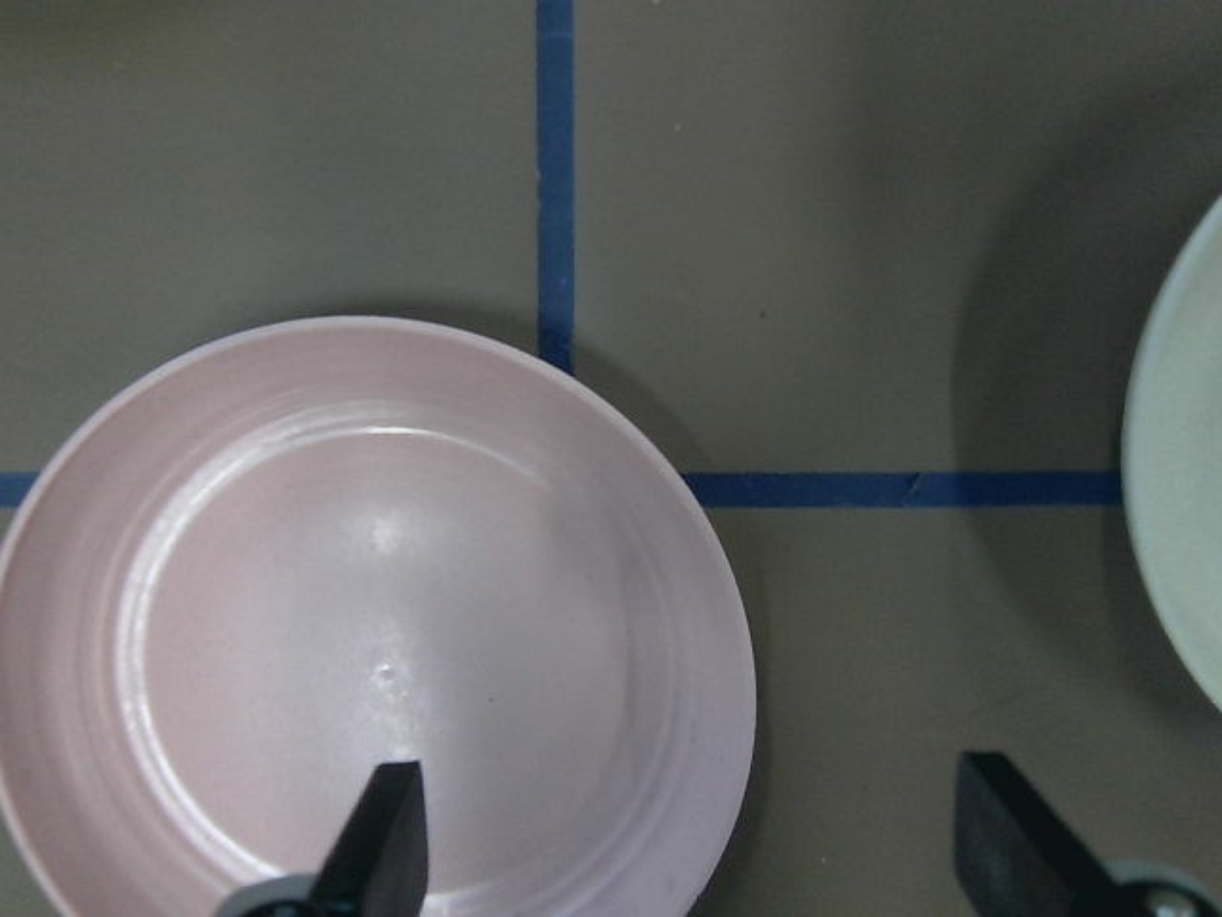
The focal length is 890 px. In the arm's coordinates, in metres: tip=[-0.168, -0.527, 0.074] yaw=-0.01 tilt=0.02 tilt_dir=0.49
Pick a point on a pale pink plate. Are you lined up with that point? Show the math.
Pale pink plate: at (340, 545)
Spot straight below the gripper: (656, 632)
Offset right in the picture ≈ -0.087 m
Offset up in the picture ≈ 0.027 m
Picture right, in the arm's axes = (cos(yaw), sin(yaw)) = (cos(-0.01), sin(-0.01)) = (1.000, -0.010)
Picture up, in the arm's axes = (-sin(yaw), cos(yaw)) = (0.010, 1.000)
Move = offset right * picture right + offset up * picture up = -0.087 * (1.000, -0.010) + 0.027 * (0.010, 1.000) = (-0.087, 0.028) m
Goal = tip + move = (-0.168, -0.527) + (-0.087, 0.028) = (-0.255, -0.499) m
Length of the move = sqrt((-0.087)^2 + 0.028^2) = 0.091 m
Lined up (within 0.02 m)? 0.091 >= 0.02, so no
